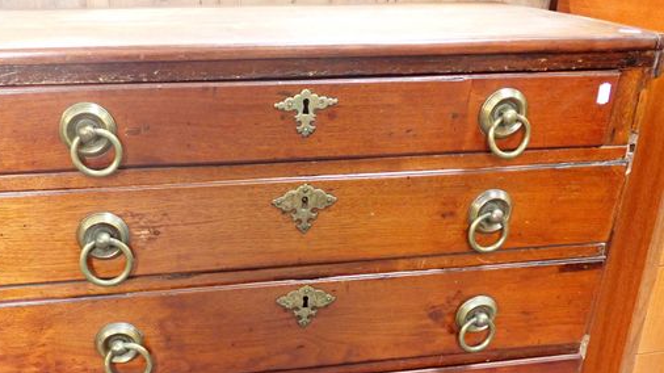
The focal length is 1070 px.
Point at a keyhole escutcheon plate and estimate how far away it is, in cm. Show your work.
Position in the image: (303, 205)
Endpoints: (277, 208), (336, 198)
Size in pixels = sqrt((336 - 277)^2 + (208 - 198)^2) = 60 px
Actual size ≈ 7.7 cm
Distance = focal length * actual size / size in pixels = 1070 * 7.7 / 60 = 137.3 cm
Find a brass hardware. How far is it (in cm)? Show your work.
Position in the image: (91, 137)
Endpoints: (75, 104), (108, 175)
Size in pixels = sqrt((108 - 75)^2 + (175 - 104)^2) = 78 px
Actual size ≈ 9.3 cm
Distance = focal length * actual size / size in pixels = 1070 * 9.3 / 78 = 127.6 cm
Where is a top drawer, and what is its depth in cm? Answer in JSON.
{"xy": [274, 125], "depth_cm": 131.8}
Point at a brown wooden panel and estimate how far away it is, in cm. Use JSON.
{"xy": [261, 229], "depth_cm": 137.4}
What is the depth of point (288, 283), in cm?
141.6
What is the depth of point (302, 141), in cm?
133.2
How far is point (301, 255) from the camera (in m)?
1.40
